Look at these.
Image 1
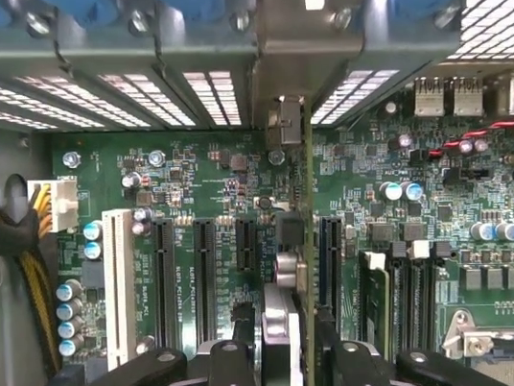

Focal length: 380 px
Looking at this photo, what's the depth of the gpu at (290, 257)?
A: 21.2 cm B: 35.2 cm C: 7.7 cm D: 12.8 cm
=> D
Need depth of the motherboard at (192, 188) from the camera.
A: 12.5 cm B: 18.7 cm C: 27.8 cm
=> B
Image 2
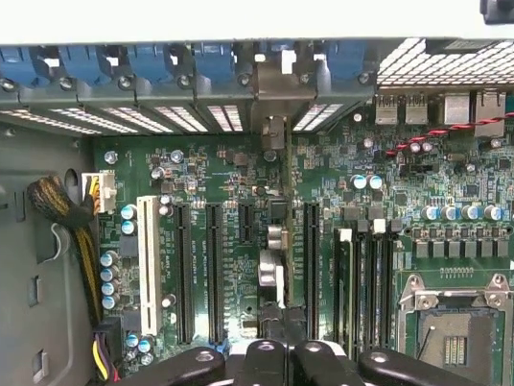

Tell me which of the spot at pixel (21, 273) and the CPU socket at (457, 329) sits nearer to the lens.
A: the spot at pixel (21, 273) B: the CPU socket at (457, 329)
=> A
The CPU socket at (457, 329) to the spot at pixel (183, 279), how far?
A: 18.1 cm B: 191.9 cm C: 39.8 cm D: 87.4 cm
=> A
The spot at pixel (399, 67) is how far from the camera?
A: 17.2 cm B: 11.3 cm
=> A
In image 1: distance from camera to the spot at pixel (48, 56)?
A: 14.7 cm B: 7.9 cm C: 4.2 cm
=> B
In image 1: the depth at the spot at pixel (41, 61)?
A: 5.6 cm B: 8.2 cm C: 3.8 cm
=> B
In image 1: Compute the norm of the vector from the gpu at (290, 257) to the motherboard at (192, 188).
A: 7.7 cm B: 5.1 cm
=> A
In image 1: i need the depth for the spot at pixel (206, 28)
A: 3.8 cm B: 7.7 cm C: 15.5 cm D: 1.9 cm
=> B
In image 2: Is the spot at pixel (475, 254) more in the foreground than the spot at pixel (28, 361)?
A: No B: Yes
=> A
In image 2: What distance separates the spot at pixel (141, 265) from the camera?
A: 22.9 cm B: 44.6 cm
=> A
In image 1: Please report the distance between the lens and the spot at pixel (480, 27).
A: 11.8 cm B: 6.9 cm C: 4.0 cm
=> A
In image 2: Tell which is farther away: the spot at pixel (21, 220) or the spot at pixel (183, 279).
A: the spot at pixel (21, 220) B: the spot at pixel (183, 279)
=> B
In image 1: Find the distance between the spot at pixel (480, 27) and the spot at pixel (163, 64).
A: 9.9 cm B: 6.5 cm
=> A
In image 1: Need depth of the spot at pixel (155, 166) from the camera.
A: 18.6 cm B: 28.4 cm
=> A
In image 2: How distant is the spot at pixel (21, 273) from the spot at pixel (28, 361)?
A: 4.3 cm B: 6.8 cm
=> A
